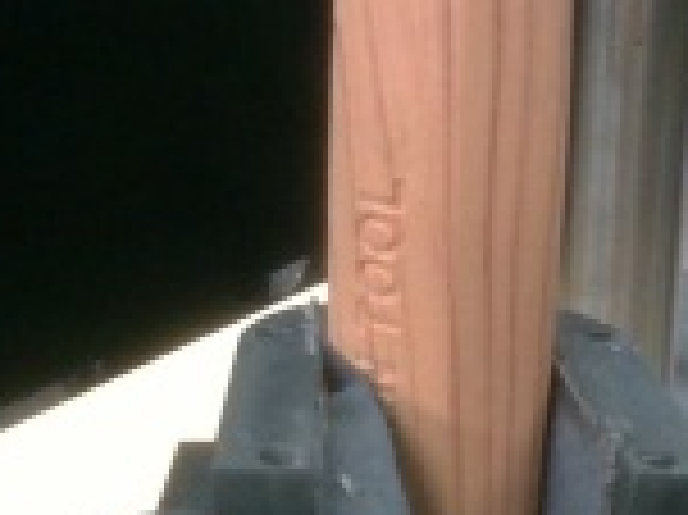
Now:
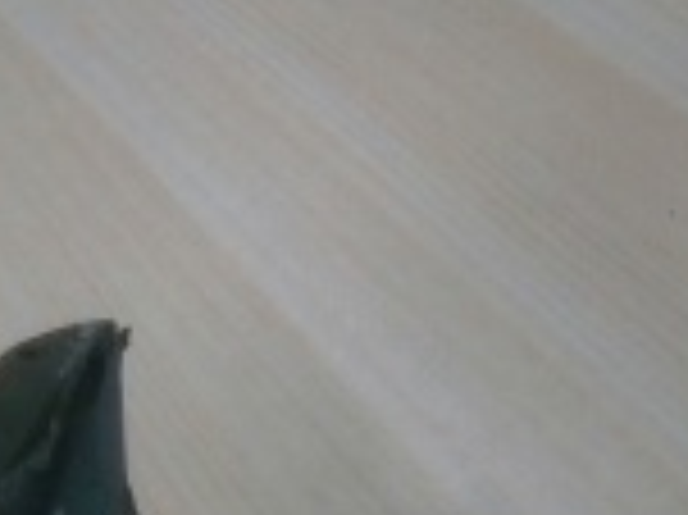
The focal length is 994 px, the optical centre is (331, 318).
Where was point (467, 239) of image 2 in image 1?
out of view
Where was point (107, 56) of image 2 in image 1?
out of view
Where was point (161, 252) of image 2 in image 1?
out of view
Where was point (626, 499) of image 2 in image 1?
out of view
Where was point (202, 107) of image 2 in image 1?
out of view
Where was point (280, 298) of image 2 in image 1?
out of view
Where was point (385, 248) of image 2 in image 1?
out of view
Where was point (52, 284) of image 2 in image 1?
out of view
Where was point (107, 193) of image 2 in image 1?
out of view
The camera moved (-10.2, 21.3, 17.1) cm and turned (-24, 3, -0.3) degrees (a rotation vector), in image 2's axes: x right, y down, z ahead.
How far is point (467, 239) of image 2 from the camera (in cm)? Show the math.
Match in image 1: out of view, so can't triangulate
Estimated depth ≈ 16.8 cm
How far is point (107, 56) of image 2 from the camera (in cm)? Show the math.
Match in image 1: out of view, so can't triangulate
Estimated depth ≈ 19.9 cm
